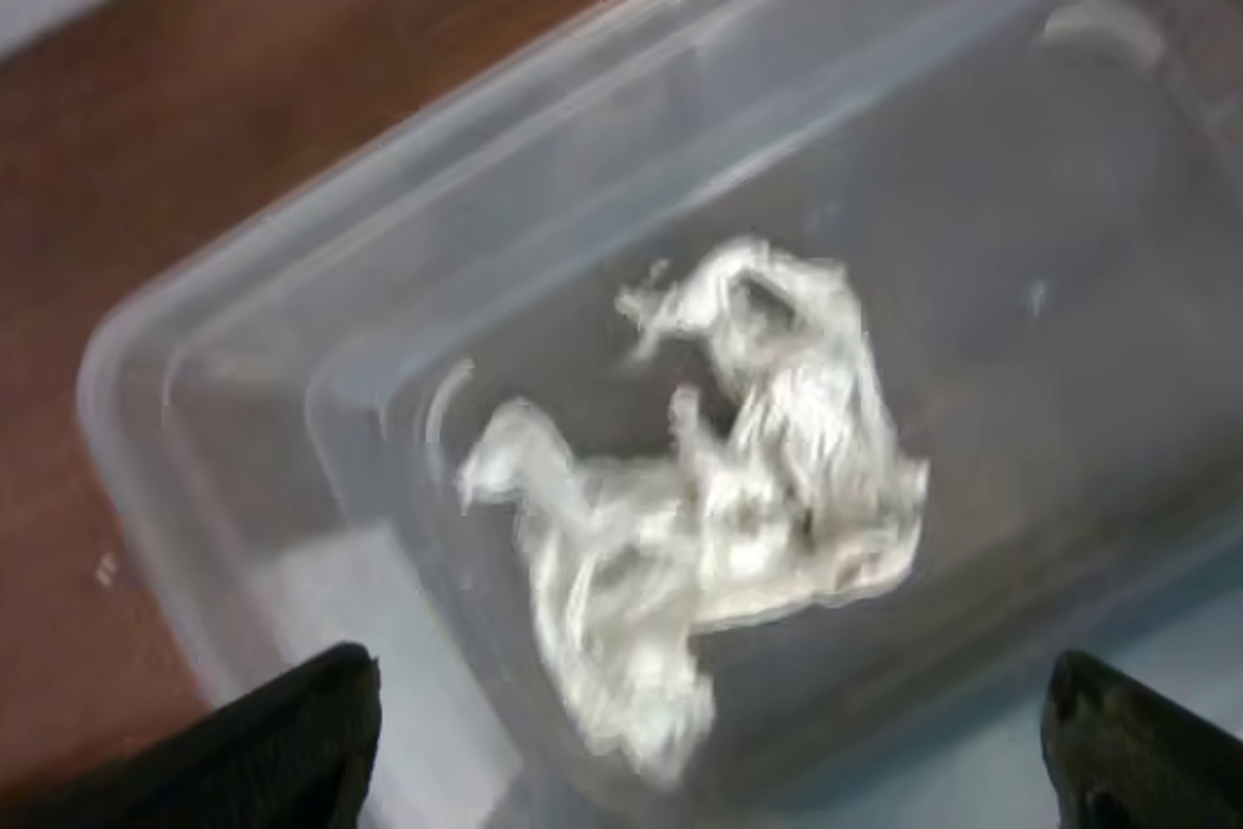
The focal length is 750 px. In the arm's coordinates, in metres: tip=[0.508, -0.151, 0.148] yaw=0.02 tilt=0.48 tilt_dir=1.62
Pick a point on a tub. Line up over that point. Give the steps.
Tub: pixel (233, 392)
Where the gripper would land: (714, 555)
Error right in the image ≈ -0.151 m
Error up in the image ≈ 0.048 m
Image right, in the arm's axes = (cos(yaw), sin(yaw)) = (cos(0.02), sin(0.02)) = (1.000, 0.020)
Image up, in the arm's axes = (-sin(yaw), cos(yaw)) = (-0.020, 1.000)
Move = error right * image right + error up * image up = -0.151 * (1.000, 0.020) + 0.048 * (-0.020, 1.000) = (-0.152, 0.045) m
Goal = tip + move = (0.508, -0.151) + (-0.152, 0.045) = (0.356, -0.106) m
Length of the move = sqrt((-0.152)^2 + 0.045^2) = 0.159 m
Lined up before the move (within 0.02 m)? 0.159 >= 0.02, so no
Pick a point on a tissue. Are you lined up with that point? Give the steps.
Tissue: pixel (723, 505)
Where the gripper would land: (714, 555)
Error right in the image ≈ 0.002 m
Error up in the image ≈ 0.015 m
Image right, in the arm's axes = (cos(yaw), sin(yaw)) = (cos(0.02), sin(0.02)) = (1.000, 0.020)
Image up, in the arm's axes = (-sin(yaw), cos(yaw)) = (-0.020, 1.000)
Move = error right * image right + error up * image up = 0.002 * (1.000, 0.020) + 0.015 * (-0.020, 1.000) = (0.002, 0.015) m
Goal = tip + move = (0.508, -0.151) + (0.002, 0.015) = (0.510, -0.136) m
Length of the move = sqrt(0.002^2 + 0.015^2) = 0.015 m
Lined up (within 0.02 m)? 0.015 < 0.02, so yes
